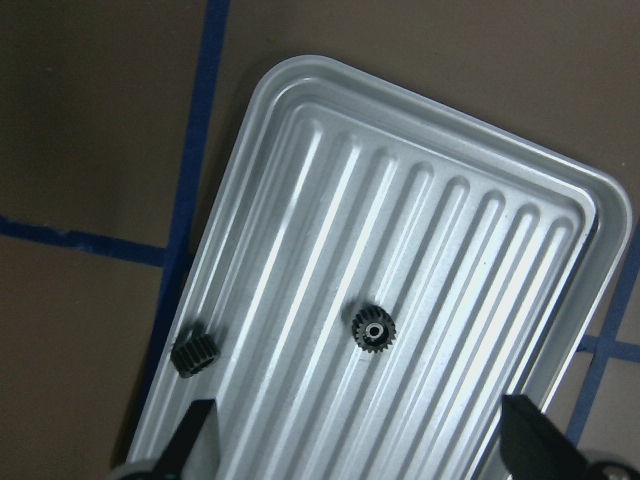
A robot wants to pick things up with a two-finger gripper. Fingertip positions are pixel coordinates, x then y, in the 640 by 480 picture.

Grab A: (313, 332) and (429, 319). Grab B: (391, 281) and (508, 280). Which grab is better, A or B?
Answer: A

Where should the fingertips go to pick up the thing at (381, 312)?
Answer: [[333, 341], [410, 308]]

